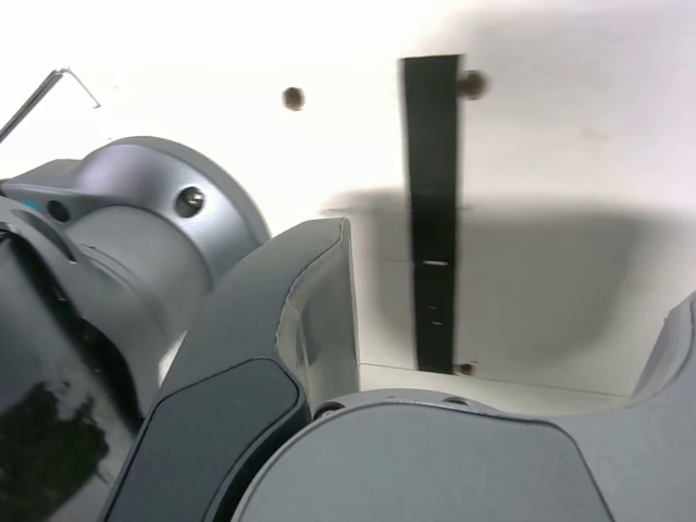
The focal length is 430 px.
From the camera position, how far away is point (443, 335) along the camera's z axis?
0.669ft

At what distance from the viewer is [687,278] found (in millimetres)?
157

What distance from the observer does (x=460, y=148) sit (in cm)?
15.2

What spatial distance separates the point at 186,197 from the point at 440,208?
104 mm

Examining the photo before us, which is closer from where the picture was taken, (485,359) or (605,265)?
(605,265)

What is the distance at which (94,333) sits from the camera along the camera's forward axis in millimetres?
134

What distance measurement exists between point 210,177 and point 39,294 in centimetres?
7.9

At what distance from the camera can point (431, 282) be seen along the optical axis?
0.617ft

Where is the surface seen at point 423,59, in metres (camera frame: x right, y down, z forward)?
(0.026, -0.067, 0.139)

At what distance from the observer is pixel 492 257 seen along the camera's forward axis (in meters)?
0.173

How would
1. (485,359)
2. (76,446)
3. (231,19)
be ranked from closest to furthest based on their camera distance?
(76,446) → (231,19) → (485,359)

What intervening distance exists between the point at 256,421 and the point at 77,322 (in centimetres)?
9.5

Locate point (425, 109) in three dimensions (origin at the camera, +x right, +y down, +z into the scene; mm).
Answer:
(28, -53, 147)

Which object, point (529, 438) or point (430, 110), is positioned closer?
point (529, 438)

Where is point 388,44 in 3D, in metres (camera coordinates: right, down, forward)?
(0.015, -0.072, 0.139)

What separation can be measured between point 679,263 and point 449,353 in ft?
0.330

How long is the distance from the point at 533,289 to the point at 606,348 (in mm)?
45

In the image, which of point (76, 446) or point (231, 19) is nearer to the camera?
point (76, 446)

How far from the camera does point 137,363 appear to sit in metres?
0.147

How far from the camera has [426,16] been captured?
0.132m

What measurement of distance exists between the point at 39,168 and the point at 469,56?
19.5 cm

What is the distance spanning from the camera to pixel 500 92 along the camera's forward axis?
13.8cm

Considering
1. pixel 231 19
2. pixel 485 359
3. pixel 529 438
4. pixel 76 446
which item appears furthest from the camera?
pixel 485 359
